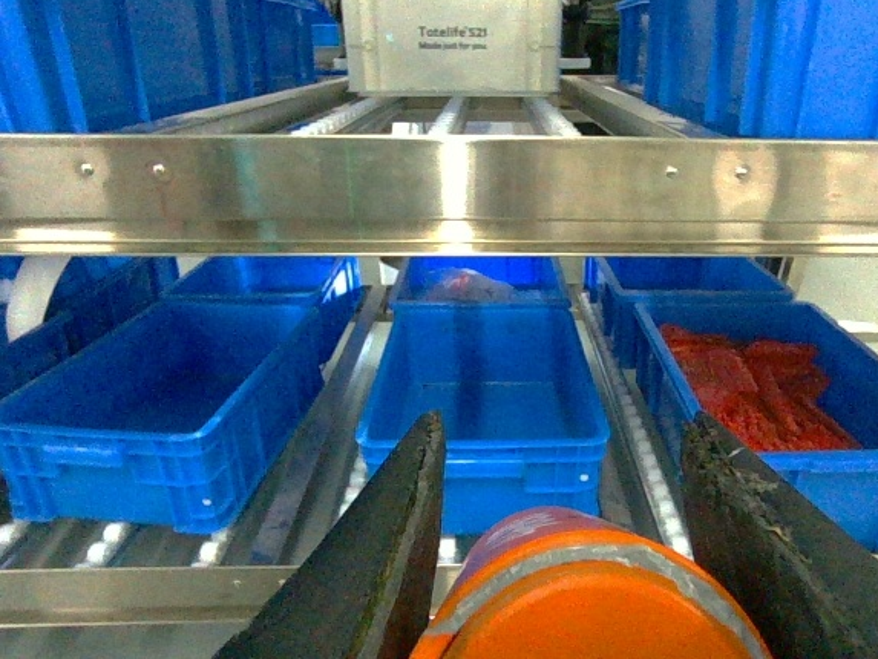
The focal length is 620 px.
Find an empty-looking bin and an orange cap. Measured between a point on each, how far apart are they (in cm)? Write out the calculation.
Empty-looking bin: at (489, 385), depth ~ 117.5 cm
Orange cap: at (590, 590), depth ~ 6.5 cm
Offset in the image plane ~ 13.9 cm
Depth offset = 117.5 - 6.5 = 111.0 cm
Distance = sqrt(offset in the image plane**2 + depth offset**2) = sqrt(13.9**2 + 111.0**2) = 111.9 cm
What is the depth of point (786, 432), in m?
0.936
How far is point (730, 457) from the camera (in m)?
0.082
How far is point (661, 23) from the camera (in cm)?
80.3
